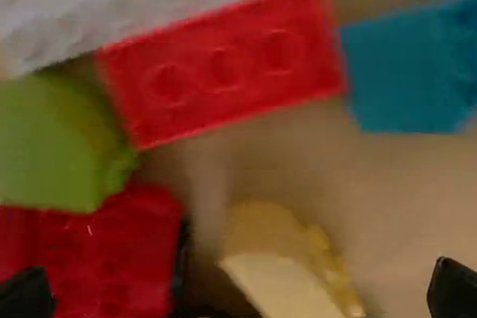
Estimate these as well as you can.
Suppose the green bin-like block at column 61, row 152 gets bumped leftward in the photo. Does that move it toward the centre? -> No.
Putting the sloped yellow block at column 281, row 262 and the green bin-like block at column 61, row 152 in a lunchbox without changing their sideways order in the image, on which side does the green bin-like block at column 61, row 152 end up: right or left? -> Left.
